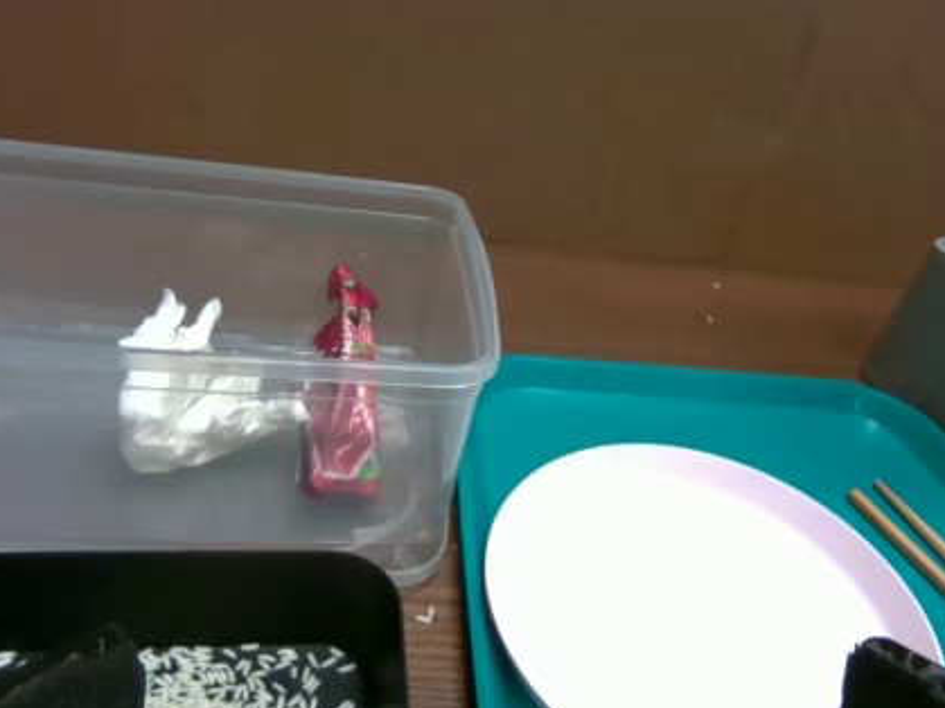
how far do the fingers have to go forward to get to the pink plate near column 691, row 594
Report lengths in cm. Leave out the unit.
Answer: 17.8
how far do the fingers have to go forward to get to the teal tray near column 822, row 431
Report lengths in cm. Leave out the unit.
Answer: 32.6
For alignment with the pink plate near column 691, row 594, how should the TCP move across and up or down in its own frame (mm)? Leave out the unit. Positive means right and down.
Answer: (85, 139)
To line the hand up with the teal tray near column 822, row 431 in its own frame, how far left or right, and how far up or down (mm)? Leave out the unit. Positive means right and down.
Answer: (199, 138)
